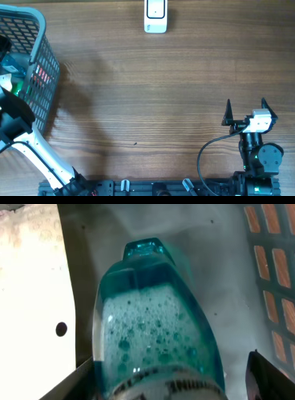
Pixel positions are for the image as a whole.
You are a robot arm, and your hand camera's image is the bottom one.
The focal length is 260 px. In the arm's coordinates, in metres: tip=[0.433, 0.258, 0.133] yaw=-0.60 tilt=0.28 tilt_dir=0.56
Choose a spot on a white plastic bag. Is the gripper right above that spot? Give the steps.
White plastic bag: pixel (2, 306)
Spot straight below the gripper: (160, 289)
Gap right in the picture ≈ -0.091 m
Gap up in the picture ≈ 0.004 m
Picture right, in the arm's axes = (cos(yaw), sin(yaw)) = (cos(-0.60), sin(-0.60)) = (0.825, -0.565)
Picture up, in the arm's axes = (-sin(yaw), cos(yaw)) = (0.565, 0.825)
Move = gap right * picture right + gap up * picture up = -0.091 * (0.825, -0.565) + 0.004 * (0.565, 0.825) = (-0.073, 0.055) m
Target = tip + move = (0.433, 0.258) + (-0.073, 0.055) = (0.360, 0.313) m
Length of the move = sqrt((-0.073)^2 + 0.055^2) = 0.091 m
Lined up (within 0.02 m)? 0.091 >= 0.02, so no
